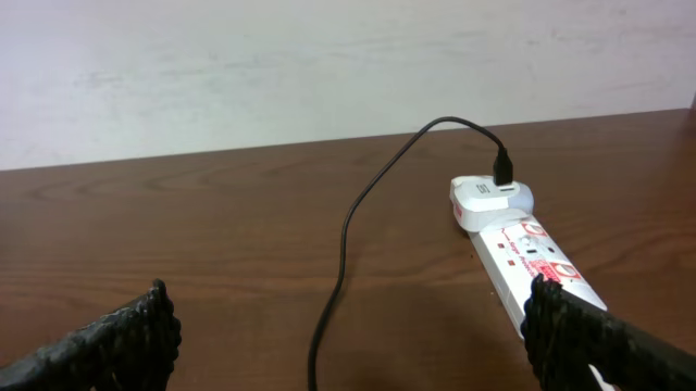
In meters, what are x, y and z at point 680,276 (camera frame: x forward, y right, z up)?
(0.299, 0.286, -0.071)

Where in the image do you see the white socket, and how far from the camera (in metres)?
(522,249), 0.310 metres

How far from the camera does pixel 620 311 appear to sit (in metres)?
0.276

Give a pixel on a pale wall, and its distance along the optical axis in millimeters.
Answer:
(325, 65), 560 millimeters

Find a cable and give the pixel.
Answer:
(318, 337)

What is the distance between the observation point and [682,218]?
1.178ft

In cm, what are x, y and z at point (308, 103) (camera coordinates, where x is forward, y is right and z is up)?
(59.1, -6.1, 15.1)

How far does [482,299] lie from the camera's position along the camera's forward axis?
30.2cm

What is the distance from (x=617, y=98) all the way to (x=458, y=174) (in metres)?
0.351

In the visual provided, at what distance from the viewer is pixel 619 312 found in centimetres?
27.6

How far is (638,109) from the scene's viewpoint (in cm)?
59.7

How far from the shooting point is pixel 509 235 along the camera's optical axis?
327mm

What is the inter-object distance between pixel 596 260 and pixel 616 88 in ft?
1.346

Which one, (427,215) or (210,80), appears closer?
(427,215)

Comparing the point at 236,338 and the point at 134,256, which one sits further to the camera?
the point at 134,256

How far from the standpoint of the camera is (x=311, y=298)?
32.2cm

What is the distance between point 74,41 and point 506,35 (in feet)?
2.177

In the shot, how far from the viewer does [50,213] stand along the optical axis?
516mm

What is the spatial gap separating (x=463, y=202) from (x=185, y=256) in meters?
0.303

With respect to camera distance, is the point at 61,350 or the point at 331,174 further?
the point at 331,174
